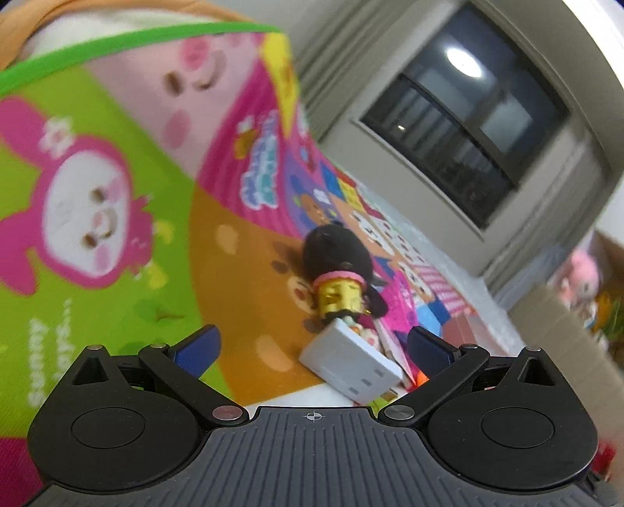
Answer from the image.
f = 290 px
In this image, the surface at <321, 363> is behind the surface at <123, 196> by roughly 6.9 cm.
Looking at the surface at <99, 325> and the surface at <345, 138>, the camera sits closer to the surface at <99, 325>.
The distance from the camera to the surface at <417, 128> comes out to 200.1 cm.
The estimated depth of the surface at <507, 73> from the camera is 165.2 cm.
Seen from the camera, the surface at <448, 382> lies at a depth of 7.2 cm.
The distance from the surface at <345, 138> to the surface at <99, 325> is 211.2 cm.
